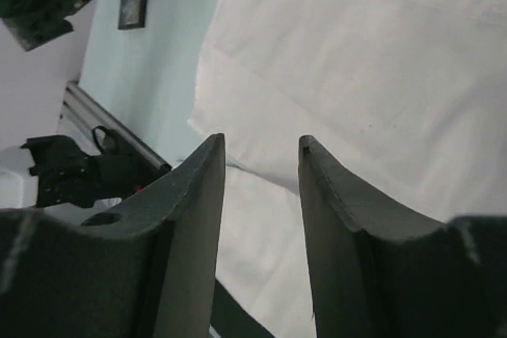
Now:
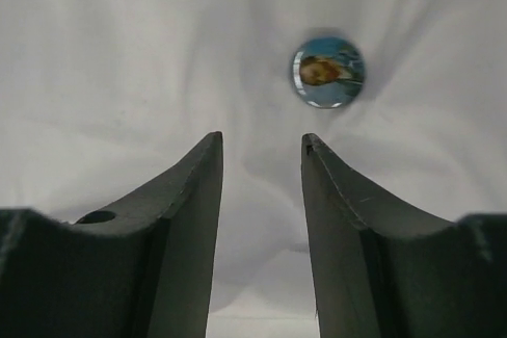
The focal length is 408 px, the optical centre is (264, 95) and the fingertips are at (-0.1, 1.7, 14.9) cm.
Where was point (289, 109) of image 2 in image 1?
out of view
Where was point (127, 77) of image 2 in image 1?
[390, 101]
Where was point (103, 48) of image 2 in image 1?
[382, 71]
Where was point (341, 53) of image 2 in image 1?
out of view
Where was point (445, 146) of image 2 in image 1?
out of view
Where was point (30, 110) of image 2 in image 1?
[295, 92]
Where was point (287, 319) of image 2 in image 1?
out of view
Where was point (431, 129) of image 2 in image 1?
out of view
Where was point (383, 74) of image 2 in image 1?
out of view
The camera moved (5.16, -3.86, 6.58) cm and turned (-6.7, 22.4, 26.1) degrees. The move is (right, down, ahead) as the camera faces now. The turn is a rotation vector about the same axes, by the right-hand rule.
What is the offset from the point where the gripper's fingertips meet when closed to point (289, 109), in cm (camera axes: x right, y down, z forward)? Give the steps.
Match in image 1: out of view, so can't triangulate
Depth ~ 24.6 cm
Right of the camera = (x - centre x) * depth / focal length = (289 - 264) * 24.6 / 408 = 1.5 cm
Down from the camera = (y - centre y) * depth / focal length = (109 - 95) * 24.6 / 408 = 0.8 cm
From the fingertips = (right, down, depth) - fingertips = (1.5, 0.8, 24.6) - (-0.1, 1.7, 14.9) = (1.6, -0.9, 9.7) cm
Between the fingers? no
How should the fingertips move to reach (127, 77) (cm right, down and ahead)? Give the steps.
Match in image 1: (390, 101)
Lens distortion: small
Without the rotation = (390, 101) rotated by (6.7, -22.4, -26.1) degrees = (212, 36)
Parallax in x = 212 - 127 = 85 px
Pixels from centre = 212 - 264 = -52 px
Depth = (focal length * move right - pixels from centre * move ahead) / parallax = (408 * 5.16 - (-52) * 6.58) / 85 = (2105.28 - (-342.16)) / 85 = 2447.44 / 85 = 28.8 cm
Right of the camera = (x - centre x) * depth / focal length = (127 - 264) * 28.8 / 408 = -9.7 cm
Down from the camera = (y - centre y) * depth / focal length = (77 - 95) * 28.8 / 408 = -1.3 cm
From the fingertips = (right, down, depth) - fingertips = (-9.7, -1.3, 28.8) - (-0.1, 1.7, 14.9) = (-9.6, -3.0, 13.9) cm
Between the fingers? no
